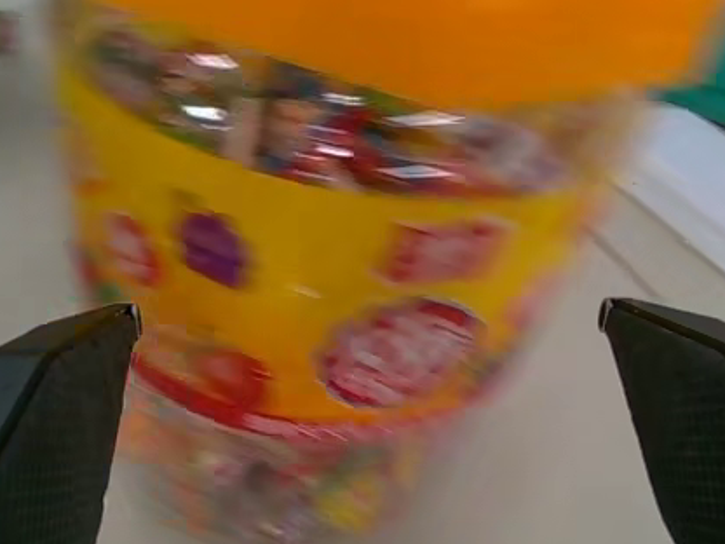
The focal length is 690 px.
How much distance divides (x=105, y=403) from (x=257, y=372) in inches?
1.43

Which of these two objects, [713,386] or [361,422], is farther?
[361,422]

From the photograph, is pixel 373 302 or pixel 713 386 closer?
pixel 713 386

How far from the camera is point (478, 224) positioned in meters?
0.10

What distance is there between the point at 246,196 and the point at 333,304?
0.075 ft

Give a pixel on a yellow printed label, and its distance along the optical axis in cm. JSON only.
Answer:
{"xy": [319, 304], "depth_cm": 11.0}

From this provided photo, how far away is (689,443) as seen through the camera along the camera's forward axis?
0.268ft

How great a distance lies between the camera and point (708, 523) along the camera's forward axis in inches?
3.04

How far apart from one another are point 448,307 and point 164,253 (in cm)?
4.7

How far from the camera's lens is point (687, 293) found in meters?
0.32

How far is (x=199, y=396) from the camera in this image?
0.425 ft

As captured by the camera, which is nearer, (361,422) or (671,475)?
(671,475)

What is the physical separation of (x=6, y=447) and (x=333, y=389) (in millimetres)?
68

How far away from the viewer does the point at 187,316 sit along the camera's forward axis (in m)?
0.12

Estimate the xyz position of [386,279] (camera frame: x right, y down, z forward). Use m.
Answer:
(0.004, 0.001, 0.108)

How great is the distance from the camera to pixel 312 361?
0.12m

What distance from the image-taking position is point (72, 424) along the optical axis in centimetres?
7.7

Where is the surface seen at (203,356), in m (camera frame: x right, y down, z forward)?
(-0.029, 0.015, 0.123)
